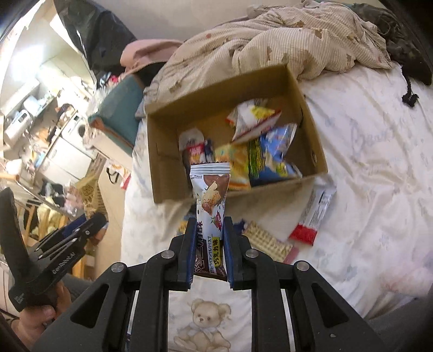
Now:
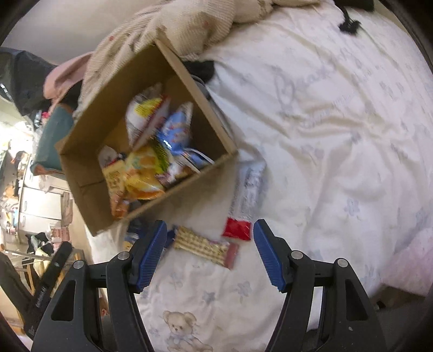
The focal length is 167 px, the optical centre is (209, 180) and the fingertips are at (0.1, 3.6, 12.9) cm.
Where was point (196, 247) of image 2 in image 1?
[263, 242]
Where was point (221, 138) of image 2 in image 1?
[318, 161]
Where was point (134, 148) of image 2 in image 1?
[235, 141]
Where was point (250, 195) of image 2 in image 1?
[321, 210]
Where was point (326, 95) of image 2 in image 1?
[384, 154]
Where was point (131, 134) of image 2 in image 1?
[239, 128]
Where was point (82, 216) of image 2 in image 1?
[151, 181]
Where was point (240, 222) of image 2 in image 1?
[309, 229]
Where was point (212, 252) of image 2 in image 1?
[276, 250]
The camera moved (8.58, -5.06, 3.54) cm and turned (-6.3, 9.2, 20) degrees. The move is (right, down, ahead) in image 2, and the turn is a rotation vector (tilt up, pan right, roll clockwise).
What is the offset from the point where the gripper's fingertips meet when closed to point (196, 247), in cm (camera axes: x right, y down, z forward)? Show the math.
In image 1: (263, 242)
Lens distortion: too large to triangulate
Estimated depth ≈ 22.0 cm
Right of the camera ≈ -1.9 cm
Down from the camera ≈ 9.4 cm
Offset = (right, down, depth) - fingertips = (-1.9, 9.4, 22.0) - (0.1, 3.6, 12.9) = (-2.0, 5.8, 9.1) cm
Is that point where the fingertips would close? no
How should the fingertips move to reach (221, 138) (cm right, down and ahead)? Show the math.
In image 1: (318, 161)
Lens distortion: too large to triangulate
Estimated depth ≈ 15.7 cm
Right of the camera = (x - centre x) × depth / focal length = (221 - 209) × 15.7 / 167 = 1.1 cm
Down from the camera = (y - centre y) × depth / focal length = (138 - 180) × 15.7 / 167 = -3.9 cm
Offset = (right, down, depth) - fingertips = (1.1, -3.9, 15.7) - (0.1, 3.6, 12.9) = (1.0, -7.5, 2.8) cm
Is that point where the fingertips would close? no
